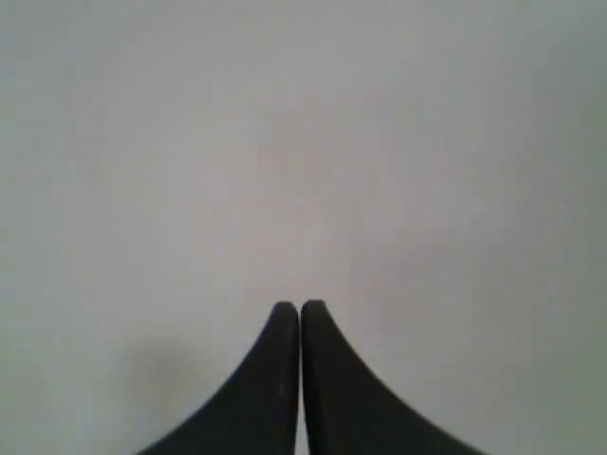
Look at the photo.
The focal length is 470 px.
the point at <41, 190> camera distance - 308 mm
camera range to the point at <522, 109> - 319 mm
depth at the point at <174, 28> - 326 mm
